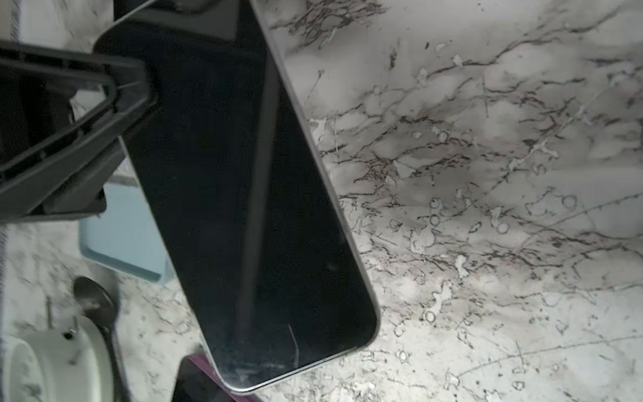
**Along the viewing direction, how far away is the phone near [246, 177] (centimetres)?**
14.3 centimetres.

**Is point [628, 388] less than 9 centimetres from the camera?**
No.

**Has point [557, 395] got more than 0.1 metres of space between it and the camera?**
Yes.

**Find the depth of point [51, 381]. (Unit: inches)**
12.7 inches.

